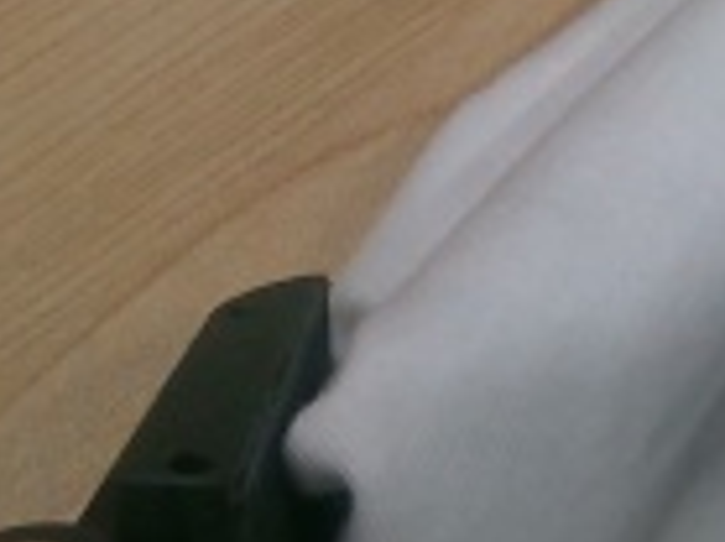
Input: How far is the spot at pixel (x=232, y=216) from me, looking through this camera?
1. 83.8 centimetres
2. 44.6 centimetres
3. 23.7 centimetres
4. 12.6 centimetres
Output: 4. 12.6 centimetres
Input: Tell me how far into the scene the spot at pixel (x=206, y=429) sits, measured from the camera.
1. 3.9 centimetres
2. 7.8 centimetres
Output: 2. 7.8 centimetres
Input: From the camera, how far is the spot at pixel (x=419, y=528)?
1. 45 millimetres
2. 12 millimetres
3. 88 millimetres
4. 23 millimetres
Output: 3. 88 millimetres
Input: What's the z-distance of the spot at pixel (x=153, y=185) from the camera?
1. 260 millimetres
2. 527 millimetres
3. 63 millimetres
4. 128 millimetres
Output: 4. 128 millimetres
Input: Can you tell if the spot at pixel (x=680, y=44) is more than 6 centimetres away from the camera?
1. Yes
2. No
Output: 1. Yes
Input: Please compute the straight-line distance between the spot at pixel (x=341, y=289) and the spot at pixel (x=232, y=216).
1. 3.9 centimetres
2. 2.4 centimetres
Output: 2. 2.4 centimetres
